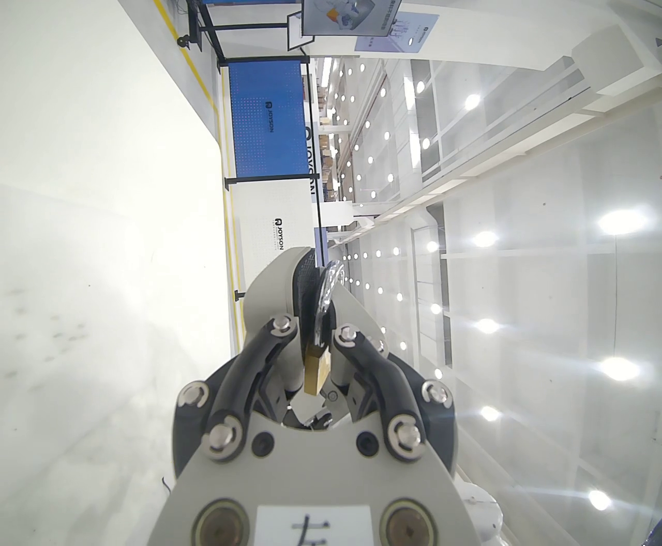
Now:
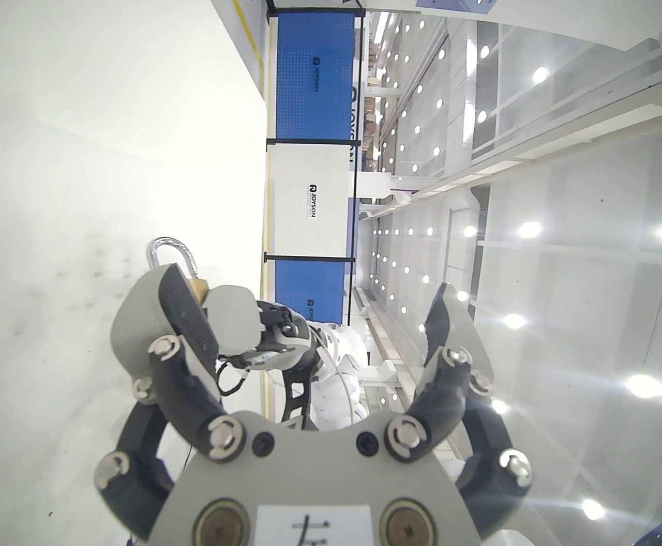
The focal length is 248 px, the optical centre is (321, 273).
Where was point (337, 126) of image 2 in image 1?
[295, 162]
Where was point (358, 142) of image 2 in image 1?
[317, 176]
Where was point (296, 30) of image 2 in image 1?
[247, 78]
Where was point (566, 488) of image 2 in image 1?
[570, 482]
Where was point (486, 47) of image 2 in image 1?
[421, 83]
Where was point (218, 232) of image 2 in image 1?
[174, 276]
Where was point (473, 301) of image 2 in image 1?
[447, 312]
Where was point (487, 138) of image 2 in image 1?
[433, 162]
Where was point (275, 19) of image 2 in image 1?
[226, 69]
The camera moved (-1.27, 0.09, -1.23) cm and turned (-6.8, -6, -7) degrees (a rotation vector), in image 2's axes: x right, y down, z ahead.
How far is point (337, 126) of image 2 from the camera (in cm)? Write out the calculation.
Same point in image 1: (295, 162)
Lens distortion: small
With the camera's turn undone = (295, 162) rotated by (6.8, 6, 7) degrees = (337, 124)
Shift in y = 124 - 126 = -2 px, too small to triangulate
Depth by eye ≈ 284.6 cm
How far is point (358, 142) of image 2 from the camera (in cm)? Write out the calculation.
Same point in image 1: (317, 176)
Lens distortion: small
With the camera's turn undone = (317, 176) rotated by (6.8, 6, 7) degrees = (358, 141)
Shift in y = 141 - 142 = -1 px, too small to triangulate
Depth by eye ≈ 286.8 cm
